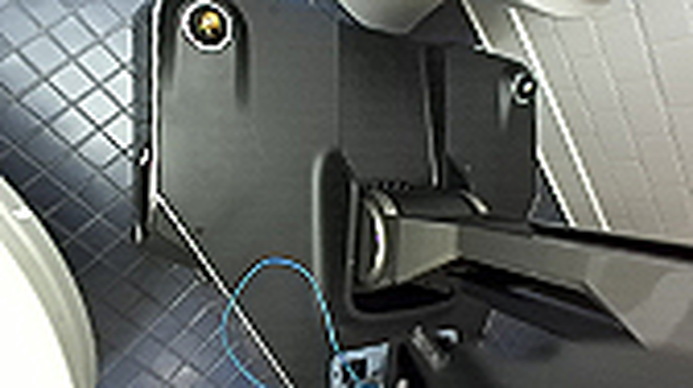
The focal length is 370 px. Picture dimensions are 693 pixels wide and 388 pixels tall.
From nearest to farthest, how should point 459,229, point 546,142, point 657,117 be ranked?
point 459,229
point 657,117
point 546,142

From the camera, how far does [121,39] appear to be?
50.1 centimetres

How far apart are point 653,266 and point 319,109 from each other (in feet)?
1.226

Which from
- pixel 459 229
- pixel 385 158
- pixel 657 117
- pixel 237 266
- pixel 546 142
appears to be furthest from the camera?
pixel 546 142

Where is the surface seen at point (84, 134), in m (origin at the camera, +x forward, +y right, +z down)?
(0.483, -0.337, -0.092)

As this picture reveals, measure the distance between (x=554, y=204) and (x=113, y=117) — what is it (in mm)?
1241

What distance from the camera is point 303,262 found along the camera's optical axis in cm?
46.2

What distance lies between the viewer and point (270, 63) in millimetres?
452

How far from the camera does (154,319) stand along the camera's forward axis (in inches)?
23.67

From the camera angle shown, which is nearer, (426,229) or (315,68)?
(426,229)

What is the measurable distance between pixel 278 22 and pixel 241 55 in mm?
69

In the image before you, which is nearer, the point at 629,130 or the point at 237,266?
the point at 237,266

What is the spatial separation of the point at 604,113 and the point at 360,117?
2.552 feet

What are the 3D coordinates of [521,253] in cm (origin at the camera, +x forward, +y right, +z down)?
(29.3, 14.3, 3.9)

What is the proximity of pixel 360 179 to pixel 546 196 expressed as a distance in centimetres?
89.4

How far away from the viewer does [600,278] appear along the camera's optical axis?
24.4cm

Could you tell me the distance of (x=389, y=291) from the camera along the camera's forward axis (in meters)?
0.547

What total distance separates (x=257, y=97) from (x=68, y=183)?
0.283 meters

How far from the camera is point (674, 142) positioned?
87.4 cm

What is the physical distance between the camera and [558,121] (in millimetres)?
1063

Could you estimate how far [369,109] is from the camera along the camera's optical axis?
554 mm

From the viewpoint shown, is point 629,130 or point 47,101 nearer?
point 47,101

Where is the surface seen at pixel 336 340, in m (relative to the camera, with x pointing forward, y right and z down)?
(0.483, -0.007, 0.178)
